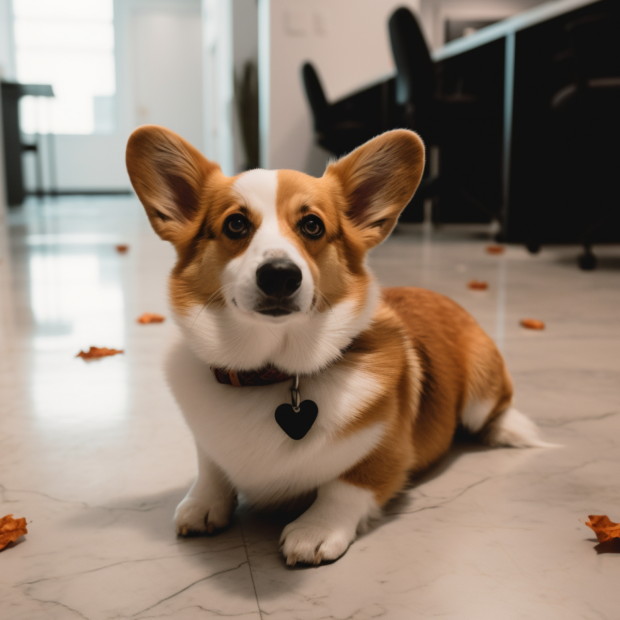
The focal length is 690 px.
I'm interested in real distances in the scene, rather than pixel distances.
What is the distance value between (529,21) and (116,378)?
11.9 feet

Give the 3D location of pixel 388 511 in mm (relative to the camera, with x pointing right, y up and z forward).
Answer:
(135, -350, 1187)

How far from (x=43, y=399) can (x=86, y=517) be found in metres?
0.68

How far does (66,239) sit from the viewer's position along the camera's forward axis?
18.5ft

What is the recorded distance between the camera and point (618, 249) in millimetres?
4810

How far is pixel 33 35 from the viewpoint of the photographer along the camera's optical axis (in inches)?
508

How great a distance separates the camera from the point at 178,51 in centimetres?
1346

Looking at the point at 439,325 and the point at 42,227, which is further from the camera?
the point at 42,227

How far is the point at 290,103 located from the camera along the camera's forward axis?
7091 mm

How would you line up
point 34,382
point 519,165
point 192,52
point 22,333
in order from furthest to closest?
point 192,52 > point 519,165 > point 22,333 > point 34,382

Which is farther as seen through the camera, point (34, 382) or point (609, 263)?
point (609, 263)

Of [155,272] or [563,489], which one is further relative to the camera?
[155,272]

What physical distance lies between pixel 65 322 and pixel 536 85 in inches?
137

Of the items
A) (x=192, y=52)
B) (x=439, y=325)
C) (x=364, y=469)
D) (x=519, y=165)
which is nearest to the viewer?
(x=364, y=469)

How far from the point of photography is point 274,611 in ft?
2.91

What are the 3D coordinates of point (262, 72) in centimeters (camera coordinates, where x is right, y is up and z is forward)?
(-51, 253, 735)

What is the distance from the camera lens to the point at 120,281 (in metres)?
3.62

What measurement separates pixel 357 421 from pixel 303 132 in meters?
6.41

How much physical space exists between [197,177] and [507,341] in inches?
59.6

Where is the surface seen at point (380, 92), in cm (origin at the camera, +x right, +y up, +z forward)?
(67, 209, 662)

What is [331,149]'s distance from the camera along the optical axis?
252 inches

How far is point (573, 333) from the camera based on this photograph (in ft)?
8.07

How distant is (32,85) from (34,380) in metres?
8.55
